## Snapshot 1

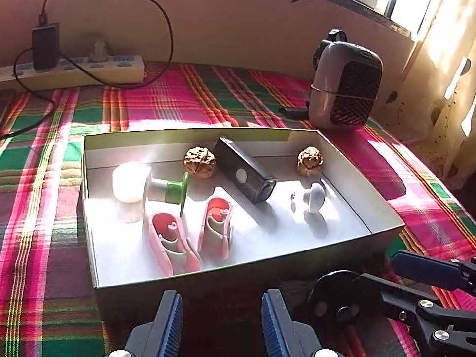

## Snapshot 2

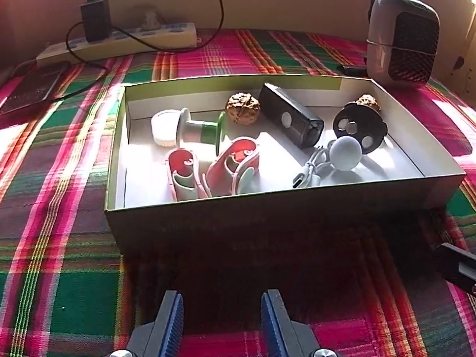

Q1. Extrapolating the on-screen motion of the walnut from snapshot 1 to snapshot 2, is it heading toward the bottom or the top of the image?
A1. the top

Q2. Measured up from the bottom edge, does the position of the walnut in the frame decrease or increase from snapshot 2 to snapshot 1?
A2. decrease

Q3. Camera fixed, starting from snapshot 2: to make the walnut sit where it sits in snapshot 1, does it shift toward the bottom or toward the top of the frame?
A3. toward the bottom

